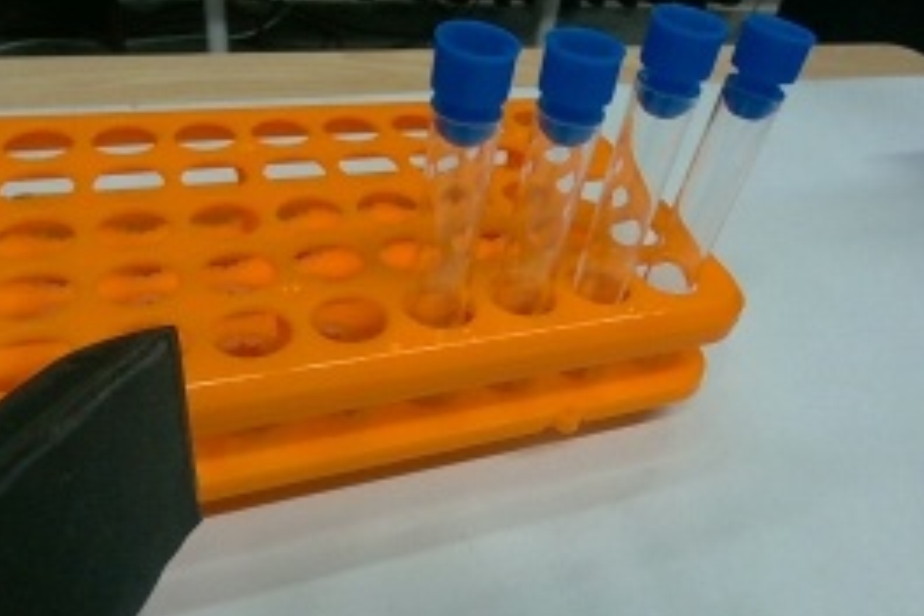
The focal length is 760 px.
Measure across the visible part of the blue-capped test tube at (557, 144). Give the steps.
Actual size ≈ 6.9 cm
Edge pixels: (510, 310), (590, 31)
Size in pixels = sqrt((590 - 510)^2 + (310 - 31)^2) = 290 px
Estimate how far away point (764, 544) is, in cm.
20.8
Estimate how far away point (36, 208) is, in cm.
19.3
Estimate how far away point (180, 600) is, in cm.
17.1
